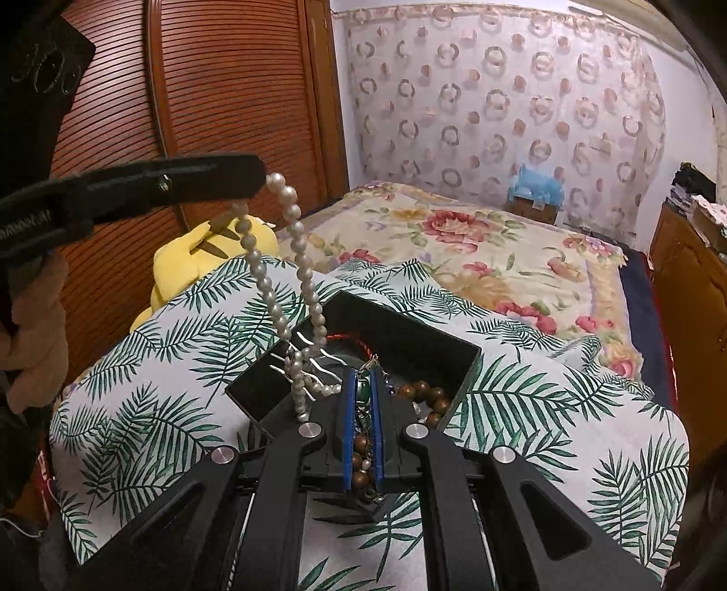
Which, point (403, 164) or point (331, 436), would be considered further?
point (403, 164)

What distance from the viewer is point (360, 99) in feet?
5.708

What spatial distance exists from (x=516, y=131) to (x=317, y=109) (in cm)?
127.1

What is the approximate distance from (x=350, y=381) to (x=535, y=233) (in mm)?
1171

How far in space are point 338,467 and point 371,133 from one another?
2.302 meters

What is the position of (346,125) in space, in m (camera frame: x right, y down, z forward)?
(-0.121, -1.441, 1.891)

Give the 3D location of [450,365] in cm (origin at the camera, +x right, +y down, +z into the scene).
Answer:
(6.4, 4.3, 19.4)

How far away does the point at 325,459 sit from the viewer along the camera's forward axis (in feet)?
0.233

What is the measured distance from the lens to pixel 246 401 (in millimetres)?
188

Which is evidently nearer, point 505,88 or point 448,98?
point 505,88

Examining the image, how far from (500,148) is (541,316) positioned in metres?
1.460

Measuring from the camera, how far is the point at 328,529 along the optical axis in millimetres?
142

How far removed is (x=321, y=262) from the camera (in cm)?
87.5

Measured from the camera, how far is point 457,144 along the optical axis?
1.631 m

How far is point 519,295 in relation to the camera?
702mm

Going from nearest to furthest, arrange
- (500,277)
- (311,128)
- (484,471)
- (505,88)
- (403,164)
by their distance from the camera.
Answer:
1. (484,471)
2. (500,277)
3. (311,128)
4. (505,88)
5. (403,164)

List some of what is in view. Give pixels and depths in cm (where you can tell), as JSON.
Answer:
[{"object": "bed", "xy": [477, 237], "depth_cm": 98.1}, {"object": "pearl necklace", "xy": [305, 274]}, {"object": "green stone", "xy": [364, 391]}, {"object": "white wavy dividers", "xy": [314, 364]}, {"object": "yellow plush toy", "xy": [205, 255], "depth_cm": 62.1}, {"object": "palm-leaf cloth", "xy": [150, 409], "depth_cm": 21.7}]

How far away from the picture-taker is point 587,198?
4.247 feet
